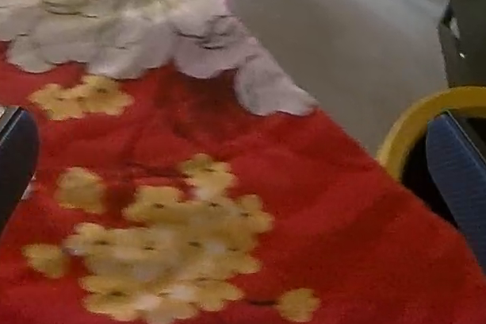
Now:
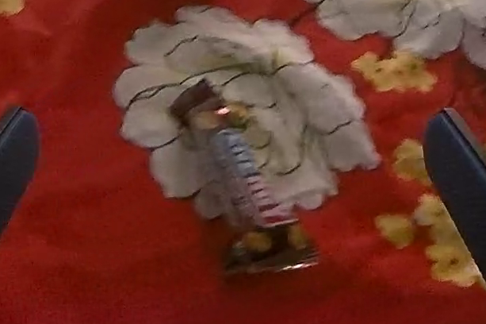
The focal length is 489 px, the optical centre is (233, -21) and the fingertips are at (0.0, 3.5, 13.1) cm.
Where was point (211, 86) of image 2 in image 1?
out of view
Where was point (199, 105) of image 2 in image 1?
out of view
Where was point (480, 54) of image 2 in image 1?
[196, 64]
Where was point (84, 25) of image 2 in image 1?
out of view
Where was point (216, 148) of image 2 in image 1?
out of view
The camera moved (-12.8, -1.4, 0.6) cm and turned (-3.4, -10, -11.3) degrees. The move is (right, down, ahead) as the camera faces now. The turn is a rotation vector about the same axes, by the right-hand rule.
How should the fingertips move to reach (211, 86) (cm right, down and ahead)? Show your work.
Same point in image 1: out of view, so can't triangulate
Depth by eye ~ 18.7 cm
Right of the camera = (x - centre x) * depth / focal length = (211 - 233) * 18.7 / 489 = -0.8 cm
Down from the camera = (y - centre y) * depth / focal length = (86 - (-21)) * 18.7 / 489 = 4.1 cm
Offset = (right, down, depth) - fingertips = (-0.8, 4.1, 18.7) - (0.0, 3.5, 13.1) = (-0.8, 0.6, 5.6) cm
Between the fingers? no
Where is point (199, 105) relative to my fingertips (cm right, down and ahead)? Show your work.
Same point in image 1: out of view, so can't triangulate
Depth by eye ~ 18.3 cm
Right of the camera = (x - centre x) * depth / focal length = (199 - 233) * 18.3 / 489 = -1.3 cm
Down from the camera = (y - centre y) * depth / focal length = (105 - (-21)) * 18.3 / 489 = 4.7 cm
Offset = (right, down, depth) - fingertips = (-1.3, 4.7, 18.3) - (0.0, 3.5, 13.1) = (-1.3, 1.2, 5.2) cm
Between the fingers? no
